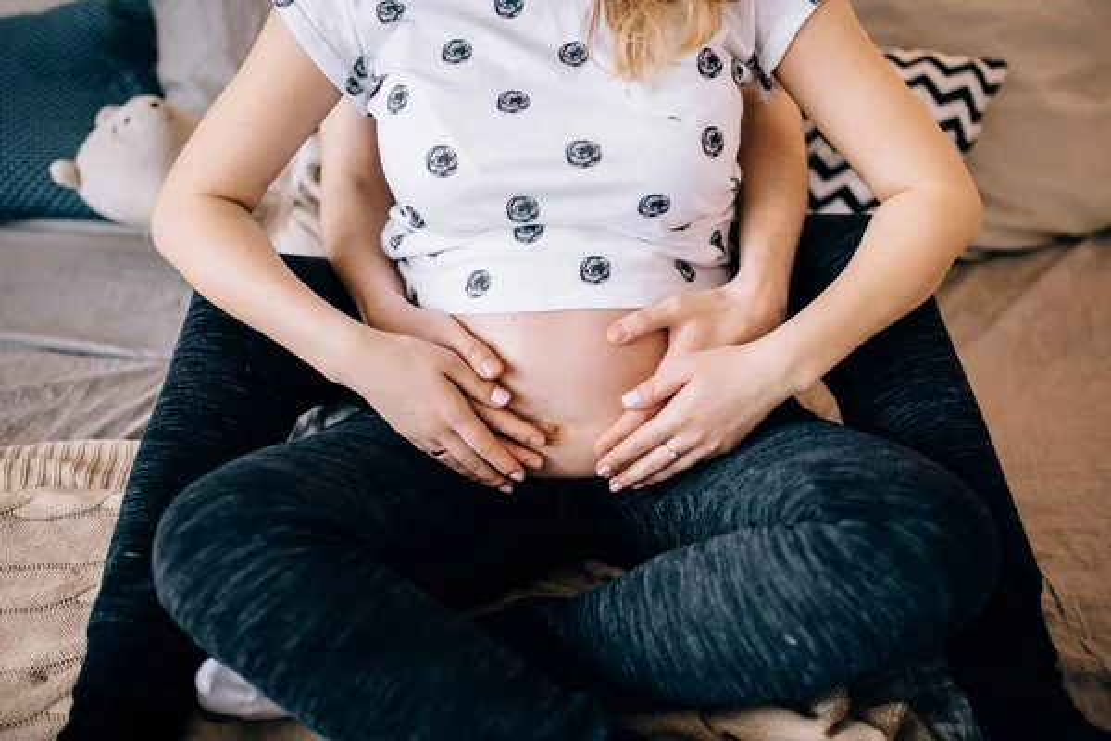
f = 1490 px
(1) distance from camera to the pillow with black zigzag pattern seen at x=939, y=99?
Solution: 1.56 m
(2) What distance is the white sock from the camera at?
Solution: 1.04 m
